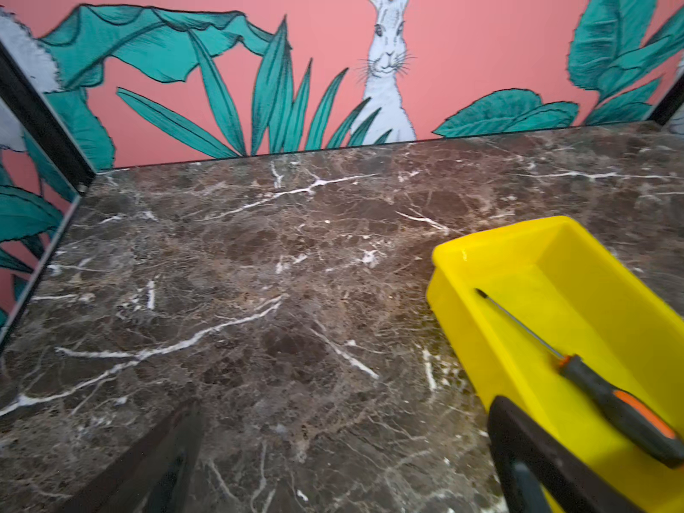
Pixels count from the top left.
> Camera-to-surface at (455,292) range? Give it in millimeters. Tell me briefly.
Depth: 263 millimetres.
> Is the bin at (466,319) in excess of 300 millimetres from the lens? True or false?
False.
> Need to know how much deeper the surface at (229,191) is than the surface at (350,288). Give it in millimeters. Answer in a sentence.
It's 96 millimetres deeper.
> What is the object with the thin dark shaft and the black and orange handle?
A screwdriver
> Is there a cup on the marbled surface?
No, there is no cup on the marbled surface.
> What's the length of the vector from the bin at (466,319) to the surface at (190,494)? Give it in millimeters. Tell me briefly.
Around 261 millimetres.
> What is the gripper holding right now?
The gripper isn't holding anything.
